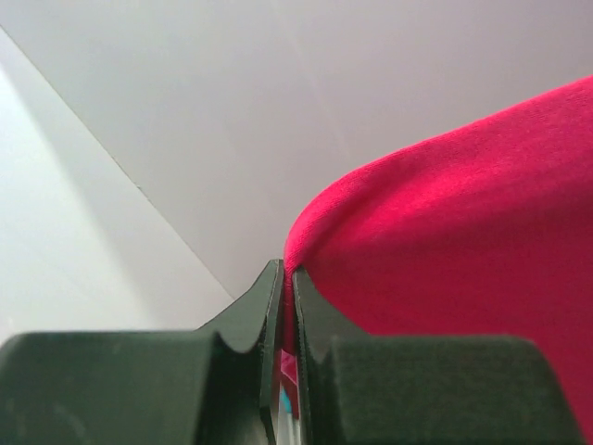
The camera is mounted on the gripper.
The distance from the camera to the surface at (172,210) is 74.1 cm.
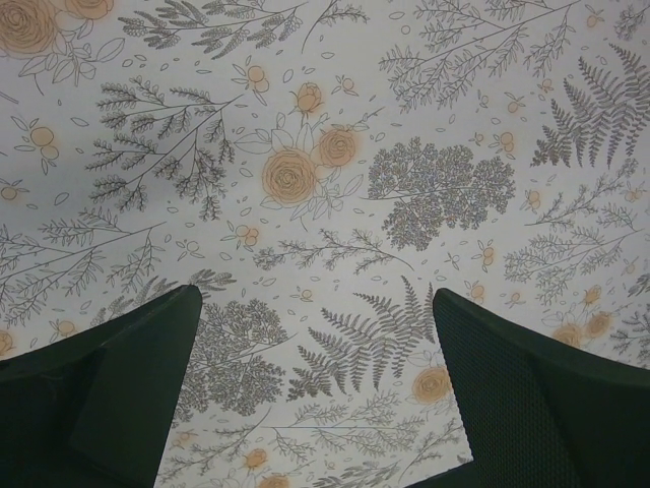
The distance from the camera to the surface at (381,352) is 34.9 cm.
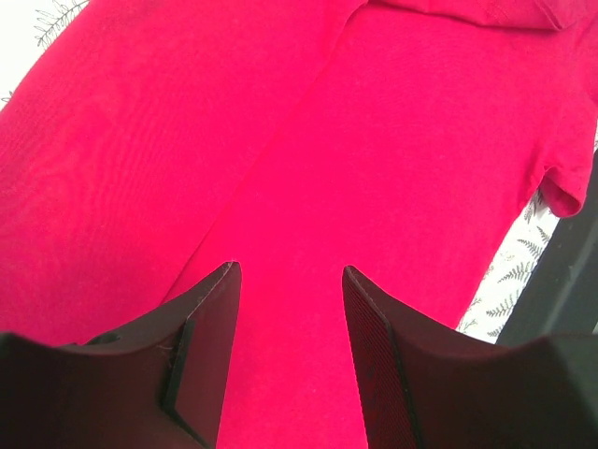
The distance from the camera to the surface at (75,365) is 4.3 cm.
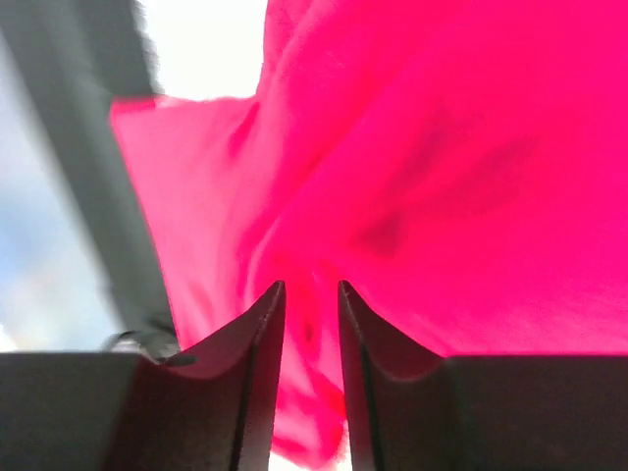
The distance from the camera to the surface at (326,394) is 18.8 cm.
